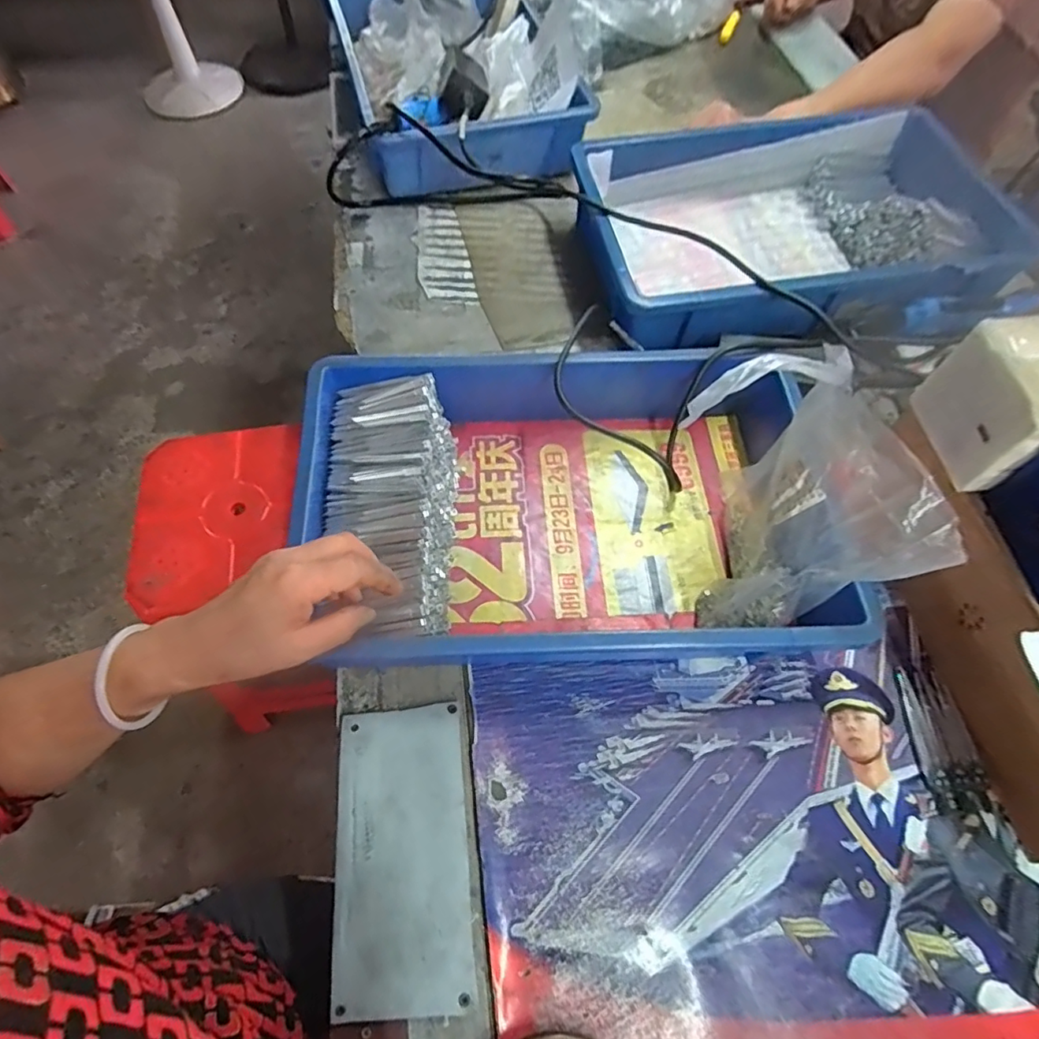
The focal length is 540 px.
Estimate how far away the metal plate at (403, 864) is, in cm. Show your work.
Opposite edges: (393, 710), (405, 1020)
True size ≈ 22.6 cm
Size in pixels = √((405 − 393)² + (1020 − 710)²) = 310 px
Distance = focal length × true size / size in pixels = 540 × 22.6 / 310 = 39.4 cm
